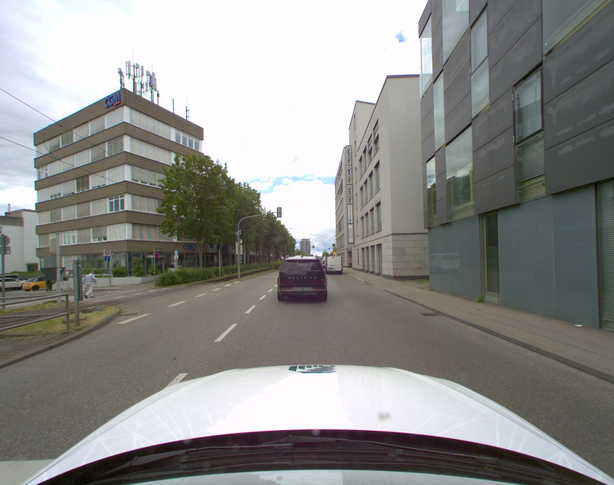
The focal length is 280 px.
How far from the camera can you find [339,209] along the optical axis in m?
61.0

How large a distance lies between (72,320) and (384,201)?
20.0 meters

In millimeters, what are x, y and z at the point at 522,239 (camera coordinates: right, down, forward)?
(5906, -62, 7768)

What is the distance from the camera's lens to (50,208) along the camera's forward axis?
40490 millimetres

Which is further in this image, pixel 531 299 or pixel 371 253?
pixel 371 253

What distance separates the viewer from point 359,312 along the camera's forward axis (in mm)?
8306

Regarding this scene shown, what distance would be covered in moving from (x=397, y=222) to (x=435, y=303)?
11.5 m

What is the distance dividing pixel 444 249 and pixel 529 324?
6.48 metres

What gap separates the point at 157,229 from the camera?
1400 inches

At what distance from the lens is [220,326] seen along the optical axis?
669cm

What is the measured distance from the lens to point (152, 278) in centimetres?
2749

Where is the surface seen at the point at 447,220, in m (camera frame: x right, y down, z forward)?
(5.84, -0.88, 11.87)

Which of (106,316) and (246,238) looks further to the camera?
(246,238)

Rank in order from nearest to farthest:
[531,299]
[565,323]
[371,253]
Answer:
[565,323], [531,299], [371,253]

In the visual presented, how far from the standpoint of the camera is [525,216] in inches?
300

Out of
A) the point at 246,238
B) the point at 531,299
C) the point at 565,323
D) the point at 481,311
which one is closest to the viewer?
the point at 565,323

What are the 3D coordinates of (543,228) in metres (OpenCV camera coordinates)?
(5.88, -0.34, 7.05)

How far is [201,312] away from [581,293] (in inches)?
385

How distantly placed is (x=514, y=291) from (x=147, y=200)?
122 feet

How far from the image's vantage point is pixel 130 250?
32209 millimetres

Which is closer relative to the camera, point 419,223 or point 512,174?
point 512,174

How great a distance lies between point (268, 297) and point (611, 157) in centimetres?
1045

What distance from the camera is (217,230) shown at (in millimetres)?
34100
